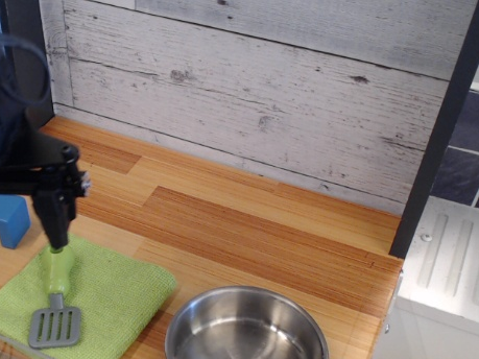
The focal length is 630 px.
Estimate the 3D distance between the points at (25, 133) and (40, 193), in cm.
3.3
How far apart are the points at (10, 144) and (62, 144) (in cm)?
2.7
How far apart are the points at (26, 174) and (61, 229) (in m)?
0.03
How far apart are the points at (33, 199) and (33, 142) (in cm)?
2.9
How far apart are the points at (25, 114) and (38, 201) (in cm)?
4.9
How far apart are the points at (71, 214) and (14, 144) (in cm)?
6.1
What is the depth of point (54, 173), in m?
0.32
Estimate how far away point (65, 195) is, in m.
0.33
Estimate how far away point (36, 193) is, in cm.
32.6
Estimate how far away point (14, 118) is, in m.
0.33
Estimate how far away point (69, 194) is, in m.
0.33
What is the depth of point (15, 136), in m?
0.33
